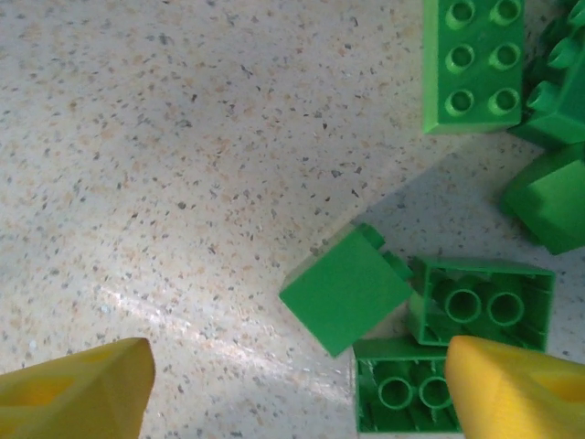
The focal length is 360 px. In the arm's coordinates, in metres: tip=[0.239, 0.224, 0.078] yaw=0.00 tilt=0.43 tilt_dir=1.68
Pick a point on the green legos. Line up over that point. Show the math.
Green legos: at (345, 290)
Spot straight below the gripper: (304, 315)
Offset right in the image ≈ 0.015 m
Offset up in the image ≈ 0.009 m
Image right, in the arm's axes = (cos(yaw), sin(yaw)) = (cos(0.00), sin(0.00)) = (1.000, 0.000)
Image up, in the arm's axes = (-sin(yaw), cos(yaw)) = (0.000, 1.000)
Move = offset right * image right + offset up * image up = 0.015 * (1.000, 0.000) + 0.009 * (0.000, 1.000) = (0.015, 0.009) m
Goal = tip + move = (0.239, 0.224) + (0.015, 0.009) = (0.254, 0.233) m
Distance to move = sqrt(0.015^2 + 0.009^2) = 0.017 m
Already lined up (within 0.02 m)? 0.017 < 0.02, so yes
